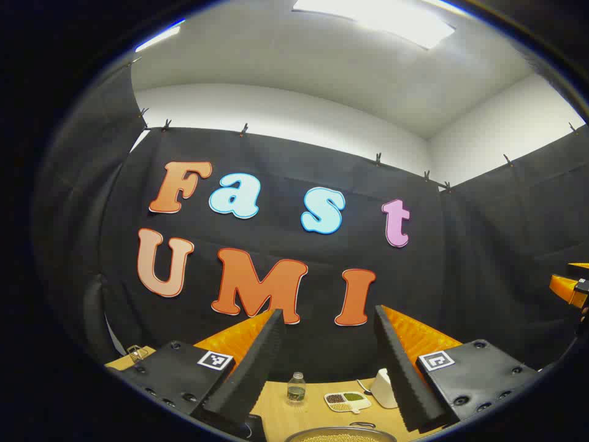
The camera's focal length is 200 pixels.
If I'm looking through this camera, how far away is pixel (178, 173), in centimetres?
78.7
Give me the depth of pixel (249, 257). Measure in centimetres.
67.5
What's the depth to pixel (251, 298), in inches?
24.6
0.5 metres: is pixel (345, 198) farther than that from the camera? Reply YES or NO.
YES
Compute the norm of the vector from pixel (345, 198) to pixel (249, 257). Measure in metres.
0.493
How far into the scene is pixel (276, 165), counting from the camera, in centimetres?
87.6
